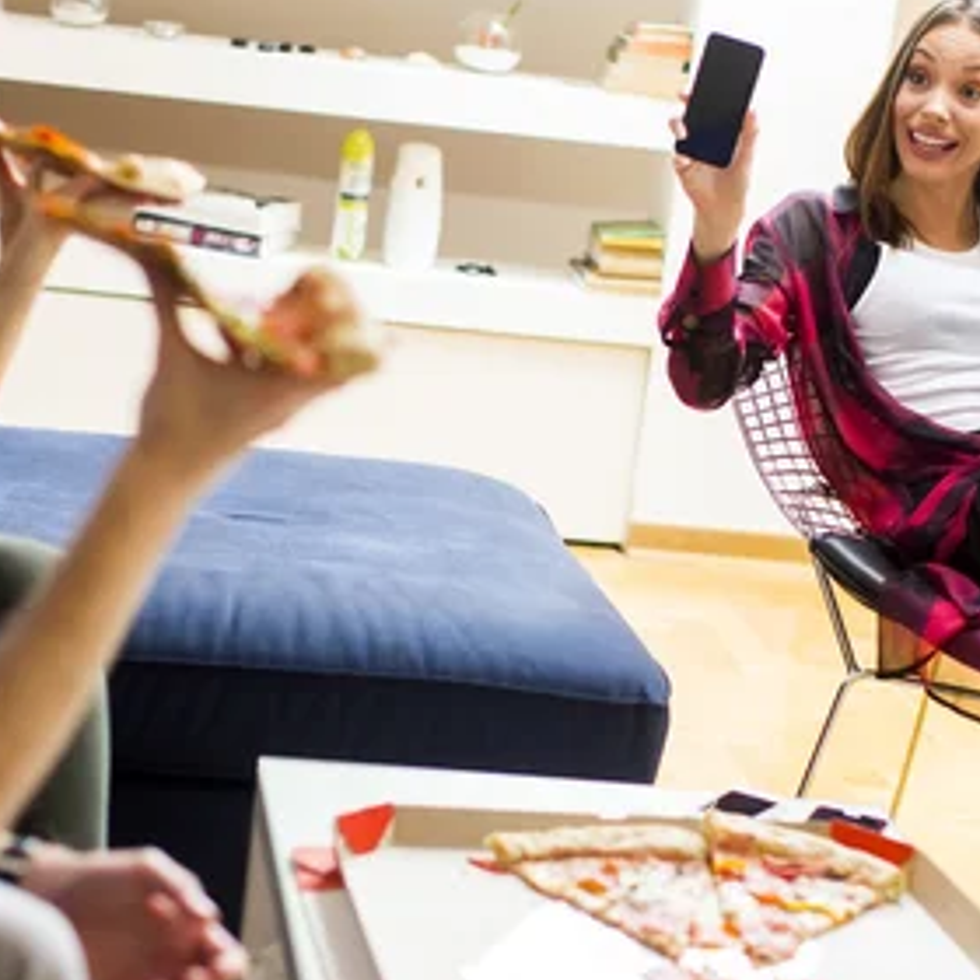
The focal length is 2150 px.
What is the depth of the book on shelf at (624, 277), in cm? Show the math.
Edges: (577, 271), (662, 278)
Actual span ≈ 16.9 cm
Span in the image = sqrt((662 - 577)^2 + (278 - 271)^2) = 85 px
Distance from the camera = focal length * actual span / span in the image = 2150 * 16.9 / 85 = 427.5 cm
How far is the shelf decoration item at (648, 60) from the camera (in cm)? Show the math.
Edges: (607, 62), (693, 61)
Actual span ≈ 16.8 cm
Span in the image = sqrt((693 - 607)^2 + (62 - 61)^2) = 86 px
Distance from the camera = focal length * actual span / span in the image = 2150 * 16.8 / 86 = 420.0 cm
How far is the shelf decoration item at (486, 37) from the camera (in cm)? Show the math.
Edges: (512, 1), (512, 71)
Actual span ≈ 13.8 cm
Span in the image = 71 - 1 = 70 px
Distance from the camera = focal length * actual span / span in the image = 2150 * 13.8 / 70 = 423.9 cm
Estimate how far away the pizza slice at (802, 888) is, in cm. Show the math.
Edges: (705, 855), (901, 893)
Actual span ≈ 15.7 cm
Span in the image = sqrt((901 - 705)^2 + (893 - 855)^2) = 200 px
Distance from the camera = focal length * actual span / span in the image = 2150 * 15.7 / 200 = 168.8 cm
